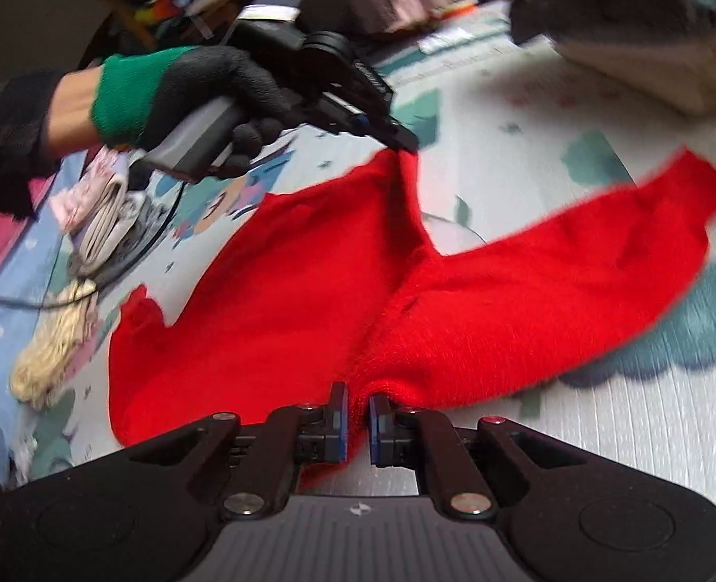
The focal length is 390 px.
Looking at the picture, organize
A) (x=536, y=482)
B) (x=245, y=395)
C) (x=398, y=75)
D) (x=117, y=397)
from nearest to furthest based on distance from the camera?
(x=536, y=482), (x=245, y=395), (x=117, y=397), (x=398, y=75)

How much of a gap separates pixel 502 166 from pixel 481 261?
14.4 centimetres

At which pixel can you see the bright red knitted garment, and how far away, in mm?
(309,280), 325 mm

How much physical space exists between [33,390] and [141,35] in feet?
4.203

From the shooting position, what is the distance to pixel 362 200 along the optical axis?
37.3 centimetres

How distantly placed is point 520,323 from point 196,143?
0.712 ft

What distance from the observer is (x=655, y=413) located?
0.444ft

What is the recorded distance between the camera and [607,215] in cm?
21.5

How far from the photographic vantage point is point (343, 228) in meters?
0.358

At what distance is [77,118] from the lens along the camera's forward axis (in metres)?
0.192

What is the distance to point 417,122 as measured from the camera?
0.480 meters

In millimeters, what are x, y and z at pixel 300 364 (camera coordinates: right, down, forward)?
(-40, 52, 268)

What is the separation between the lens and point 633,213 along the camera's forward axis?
206 mm

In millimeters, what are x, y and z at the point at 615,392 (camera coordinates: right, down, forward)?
(125, 49, 152)

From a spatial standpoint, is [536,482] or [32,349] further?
[32,349]

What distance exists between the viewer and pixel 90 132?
0.663 feet

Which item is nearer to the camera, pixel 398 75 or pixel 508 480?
pixel 508 480

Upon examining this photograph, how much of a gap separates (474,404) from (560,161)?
0.236 m
